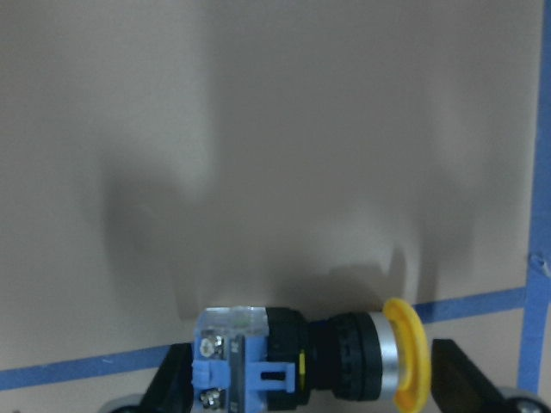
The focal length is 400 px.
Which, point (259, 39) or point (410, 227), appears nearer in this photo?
point (259, 39)

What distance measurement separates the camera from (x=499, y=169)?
143 mm

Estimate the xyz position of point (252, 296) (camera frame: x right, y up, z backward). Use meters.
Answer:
(-0.010, -0.035, -0.157)

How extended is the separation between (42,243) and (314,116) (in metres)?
0.109

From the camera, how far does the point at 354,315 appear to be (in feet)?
0.457

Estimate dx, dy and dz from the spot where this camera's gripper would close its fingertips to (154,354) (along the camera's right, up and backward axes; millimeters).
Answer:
(-63, -3, -4)

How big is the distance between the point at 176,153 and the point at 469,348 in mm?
143

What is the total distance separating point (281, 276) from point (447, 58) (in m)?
0.096

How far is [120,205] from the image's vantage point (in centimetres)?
14.2

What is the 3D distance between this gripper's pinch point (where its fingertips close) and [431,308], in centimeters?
5.3

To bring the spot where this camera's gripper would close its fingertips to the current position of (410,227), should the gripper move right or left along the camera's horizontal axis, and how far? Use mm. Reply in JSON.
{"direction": "right", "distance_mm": 37}

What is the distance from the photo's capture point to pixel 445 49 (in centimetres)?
12.9

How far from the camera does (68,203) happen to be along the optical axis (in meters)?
0.142

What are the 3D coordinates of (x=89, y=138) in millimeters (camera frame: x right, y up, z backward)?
(-63, 23, -134)

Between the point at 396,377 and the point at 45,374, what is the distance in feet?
0.462

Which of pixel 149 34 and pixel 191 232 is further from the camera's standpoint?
pixel 191 232

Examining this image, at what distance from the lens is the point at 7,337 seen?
159 mm

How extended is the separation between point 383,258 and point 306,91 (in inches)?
2.72

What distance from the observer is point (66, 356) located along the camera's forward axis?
0.163 m

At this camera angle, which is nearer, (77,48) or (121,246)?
(77,48)

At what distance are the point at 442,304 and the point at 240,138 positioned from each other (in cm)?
10.3

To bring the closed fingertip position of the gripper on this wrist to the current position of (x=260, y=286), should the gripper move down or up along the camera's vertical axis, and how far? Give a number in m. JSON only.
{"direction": "up", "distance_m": 0.027}

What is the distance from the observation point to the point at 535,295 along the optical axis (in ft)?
0.528

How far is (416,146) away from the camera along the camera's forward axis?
139 mm

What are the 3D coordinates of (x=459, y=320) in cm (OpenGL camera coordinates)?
(7.4, -4.6, -16.4)
